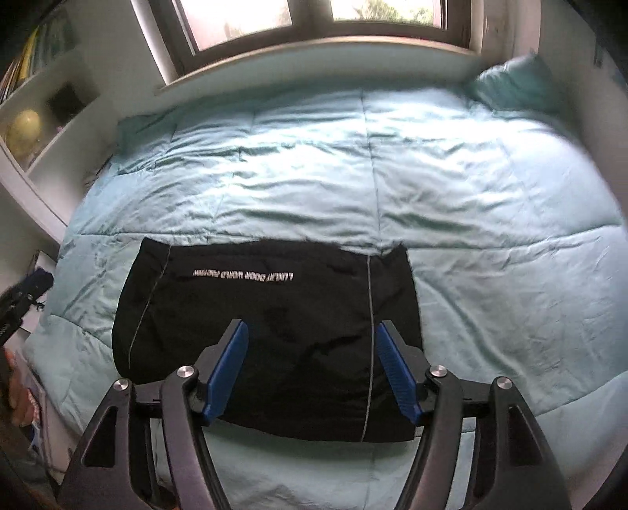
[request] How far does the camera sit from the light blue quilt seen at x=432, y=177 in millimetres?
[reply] 513
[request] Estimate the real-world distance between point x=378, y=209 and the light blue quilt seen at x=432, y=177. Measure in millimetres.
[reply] 173
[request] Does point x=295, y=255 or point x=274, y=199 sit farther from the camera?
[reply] point x=274, y=199
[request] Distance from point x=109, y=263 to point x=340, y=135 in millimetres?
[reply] 801
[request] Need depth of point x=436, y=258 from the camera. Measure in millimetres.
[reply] 419
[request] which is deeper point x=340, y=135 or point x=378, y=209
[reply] point x=340, y=135
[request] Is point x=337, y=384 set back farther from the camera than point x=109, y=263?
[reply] No.
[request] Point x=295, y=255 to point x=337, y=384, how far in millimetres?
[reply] 205
